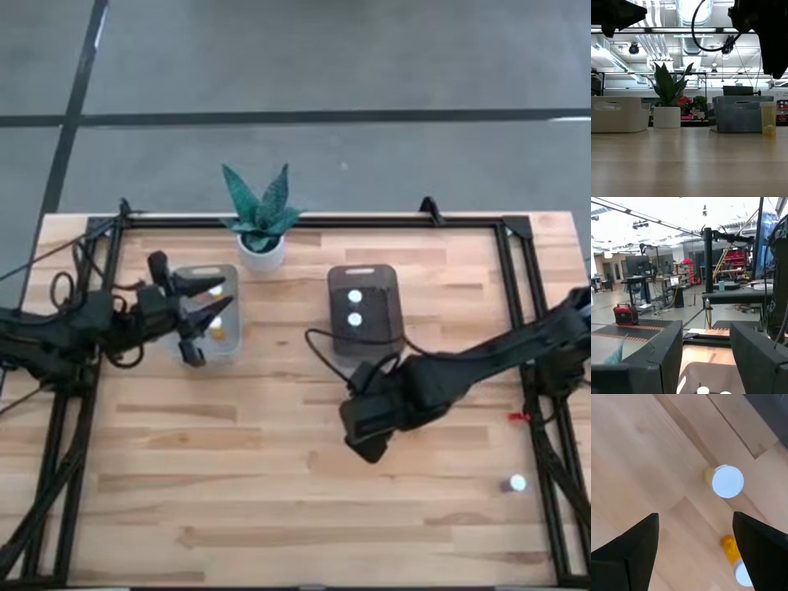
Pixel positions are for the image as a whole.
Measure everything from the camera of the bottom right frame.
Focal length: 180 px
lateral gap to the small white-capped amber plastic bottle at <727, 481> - Right by 26 millimetres
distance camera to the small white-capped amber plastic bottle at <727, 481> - 142 millimetres
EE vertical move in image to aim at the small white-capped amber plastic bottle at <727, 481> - Up
